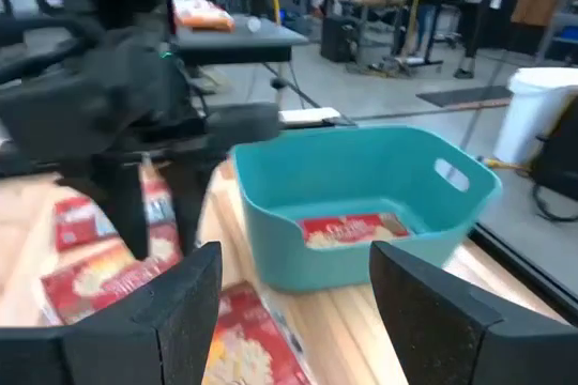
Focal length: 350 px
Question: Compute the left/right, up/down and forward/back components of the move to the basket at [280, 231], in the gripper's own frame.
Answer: Right: 0.2 centimeters, down: 9.0 centimeters and forward: 19.4 centimeters

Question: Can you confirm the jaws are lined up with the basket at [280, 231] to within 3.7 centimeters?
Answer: No

